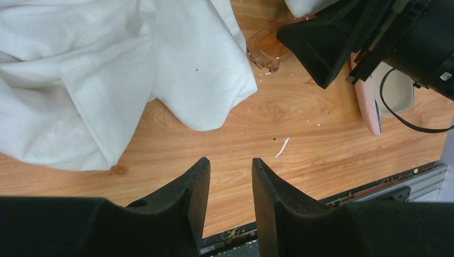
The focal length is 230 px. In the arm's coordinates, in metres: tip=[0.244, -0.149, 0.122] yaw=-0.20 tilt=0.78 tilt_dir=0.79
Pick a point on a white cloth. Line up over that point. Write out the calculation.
White cloth: pixel (98, 54)
Where the gripper would land: (179, 124)
Error right in the image ≈ -0.068 m
Error up in the image ≈ 0.065 m
Image right, in the arm's axes = (cos(yaw), sin(yaw)) = (cos(-0.20), sin(-0.20)) = (0.980, -0.199)
Image up, in the arm's axes = (-sin(yaw), cos(yaw)) = (0.199, 0.980)
Move = error right · image right + error up · image up = -0.068 · (0.980, -0.199) + 0.065 · (0.199, 0.980) = (-0.054, 0.077) m
New position = tip + move = (0.244, -0.149) + (-0.054, 0.077) = (0.190, -0.072) m
Distance to move = √((-0.054)² + 0.077²) = 0.094 m
Lined up before moving (within 0.02 m)? 0.094 ≥ 0.02, so no
